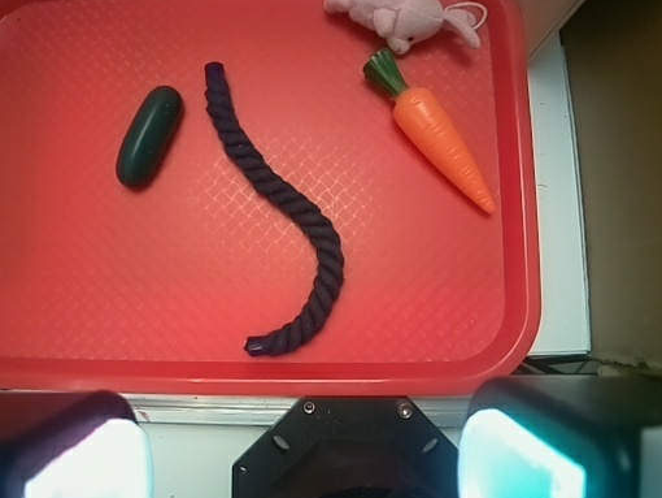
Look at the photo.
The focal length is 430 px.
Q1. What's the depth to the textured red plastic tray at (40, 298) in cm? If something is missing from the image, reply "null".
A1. 27.6 centimeters

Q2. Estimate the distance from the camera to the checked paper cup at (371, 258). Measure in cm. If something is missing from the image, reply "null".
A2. null

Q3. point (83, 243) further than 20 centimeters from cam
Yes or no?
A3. yes

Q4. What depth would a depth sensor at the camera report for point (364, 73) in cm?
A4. 29.6 centimeters

